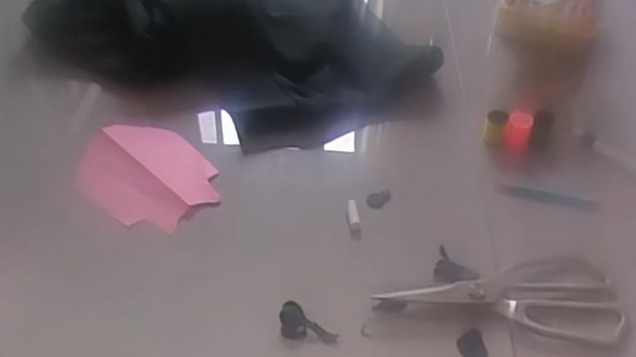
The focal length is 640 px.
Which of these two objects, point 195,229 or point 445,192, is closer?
point 195,229

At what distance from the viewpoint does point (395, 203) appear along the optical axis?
1.923ft

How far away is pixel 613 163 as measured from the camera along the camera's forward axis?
641 millimetres

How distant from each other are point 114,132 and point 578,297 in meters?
0.439

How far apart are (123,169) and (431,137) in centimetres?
30.4

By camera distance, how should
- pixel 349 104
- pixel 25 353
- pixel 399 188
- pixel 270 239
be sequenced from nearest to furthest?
pixel 25 353 < pixel 270 239 < pixel 399 188 < pixel 349 104

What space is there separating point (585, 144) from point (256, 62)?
351mm

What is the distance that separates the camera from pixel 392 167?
0.619 m

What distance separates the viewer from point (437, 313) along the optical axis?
0.491m

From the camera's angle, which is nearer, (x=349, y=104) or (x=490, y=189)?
(x=490, y=189)

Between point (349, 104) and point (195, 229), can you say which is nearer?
point (195, 229)

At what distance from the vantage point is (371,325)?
0.487 meters

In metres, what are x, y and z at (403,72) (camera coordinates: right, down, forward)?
(0.095, -0.117, 0.709)

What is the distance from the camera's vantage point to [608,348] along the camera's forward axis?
479 mm

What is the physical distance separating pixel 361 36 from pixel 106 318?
41.9 centimetres

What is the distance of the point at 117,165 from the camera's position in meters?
0.587

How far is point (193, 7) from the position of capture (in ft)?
2.274

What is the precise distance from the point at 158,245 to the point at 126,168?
9.1cm

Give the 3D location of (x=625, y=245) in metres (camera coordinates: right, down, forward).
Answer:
(0.267, 0.058, 0.559)

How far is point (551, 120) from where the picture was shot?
2.112 ft

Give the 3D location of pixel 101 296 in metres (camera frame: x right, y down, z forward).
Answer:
(-0.166, 0.091, 0.496)

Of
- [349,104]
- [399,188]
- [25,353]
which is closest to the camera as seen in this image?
[25,353]

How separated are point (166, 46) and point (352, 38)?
0.676 feet
